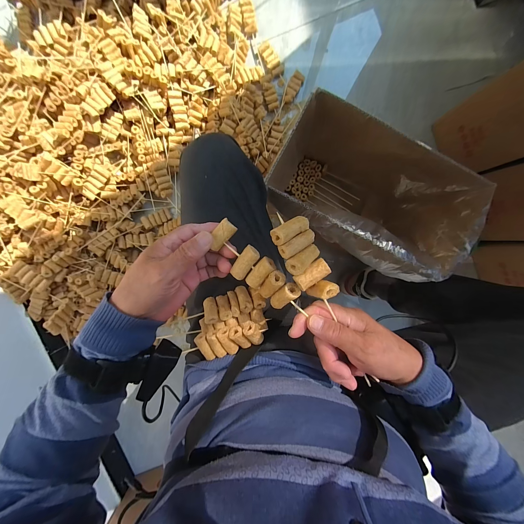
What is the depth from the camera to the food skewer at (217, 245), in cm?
26.1
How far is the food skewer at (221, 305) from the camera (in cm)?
33.6
